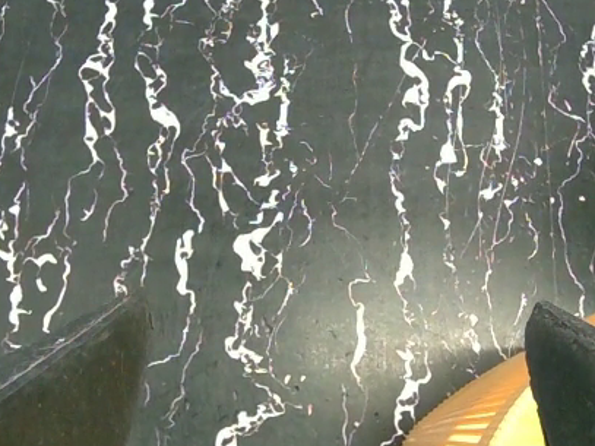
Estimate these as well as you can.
estimated depth of the spot at pixel x=22, y=217 - 52.4 cm
estimated depth of the spot at pixel x=202, y=116 - 55.1 cm
estimated depth of the spot at pixel x=225, y=293 - 50.6 cm
estimated depth of the spot at pixel x=92, y=88 - 55.8 cm
